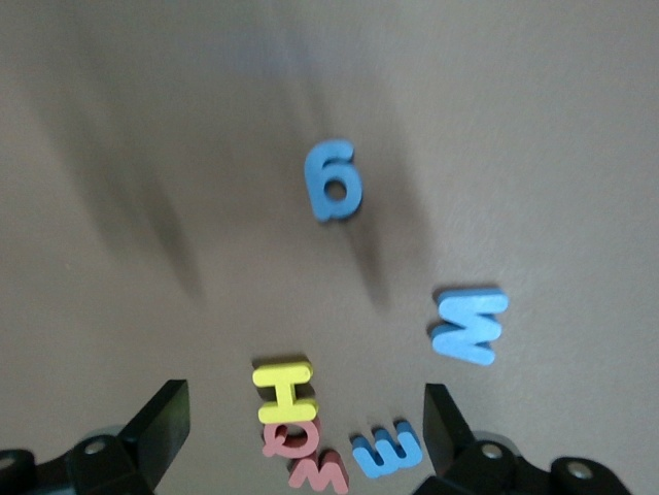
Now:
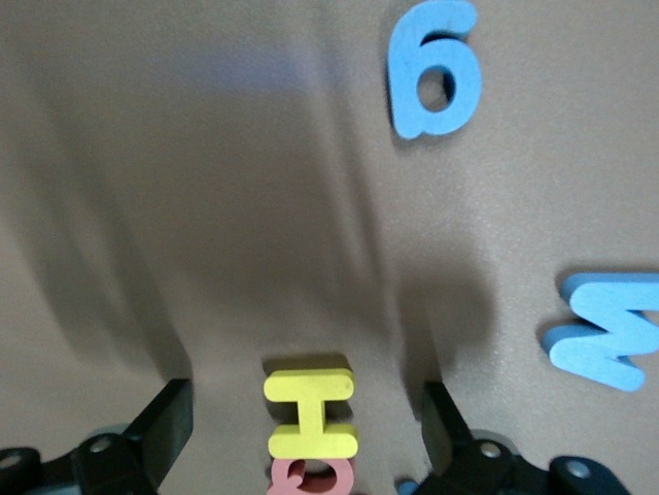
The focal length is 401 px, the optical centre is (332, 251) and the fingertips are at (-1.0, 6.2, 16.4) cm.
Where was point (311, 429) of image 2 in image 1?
[285, 403]
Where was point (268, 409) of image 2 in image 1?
[256, 389]
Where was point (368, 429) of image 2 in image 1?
[325, 401]
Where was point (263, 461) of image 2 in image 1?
[256, 426]
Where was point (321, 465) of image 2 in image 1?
[298, 429]
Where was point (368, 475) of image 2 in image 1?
[331, 435]
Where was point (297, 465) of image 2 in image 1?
[280, 429]
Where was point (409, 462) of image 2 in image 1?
[356, 422]
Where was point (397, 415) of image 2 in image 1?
[343, 389]
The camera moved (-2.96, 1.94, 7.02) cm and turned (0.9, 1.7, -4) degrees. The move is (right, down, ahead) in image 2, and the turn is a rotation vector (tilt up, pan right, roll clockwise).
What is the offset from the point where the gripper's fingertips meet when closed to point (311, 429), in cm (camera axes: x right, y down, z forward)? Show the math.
In image 1: (285, 403)
Lens distortion: small
Corrected for the turn = (285, 403) rotated by (-0.9, -1.7, 4) degrees = (262, 407)
Parallax in x = 262 − 311 = -49 px
Pixels from centre = 262 − 332 = -70 px
Depth = (focal length × move right − pixels from centre × move ahead) ÷ parallax = (401 × (-2.96) − (-70) × 7.02) ÷ (-49) = (-1186.96 − (-491.4)) ÷ (-49) = -695.56 ÷ (-49) = 14.2 cm
Right of the camera = (x − centre x) × depth ÷ focal length = (311 − 332) × 14.2 ÷ 401 = -0.7 cm
Down from the camera = (y − centre y) × depth ÷ focal length = (429 − 251) × 14.2 ÷ 401 = 6.3 cm
Offset = (right, down, depth) − fingertips = (-0.7, 6.3, 14.2) − (-1.0, 6.2, 16.4) = (0.3, 0.1, -2.2) cm
Between the fingers? yes
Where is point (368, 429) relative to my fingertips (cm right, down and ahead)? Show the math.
In image 1: (325, 401)
Lens distortion: small
Corrected for the turn = (325, 401) rotated by (-0.9, -1.7, 4) degrees = (302, 407)
Parallax in x = 302 − 368 = -66 px
Pixels from centre = 302 − 332 = -30 px
Depth = (focal length × move right − pixels from centre × move ahead) ÷ parallax = (401 × (-2.96) − (-30) × 7.02) ÷ (-66) = (-1186.96 − (-210.6)) ÷ (-66) = -976.36 ÷ (-66) = 14.8 cm
Right of the camera = (x − centre x) × depth ÷ focal length = (368 − 332) × 14.8 ÷ 401 = 1.3 cm
Down from the camera = (y − centre y) × depth ÷ focal length = (429 − 251) × 14.8 ÷ 401 = 6.6 cm
Offset = (right, down, depth) − fingertips = (1.3, 6.6, 14.8) − (-1.0, 6.2, 16.4) = (2.3, 0.4, -1.6) cm
Between the fingers? maybe
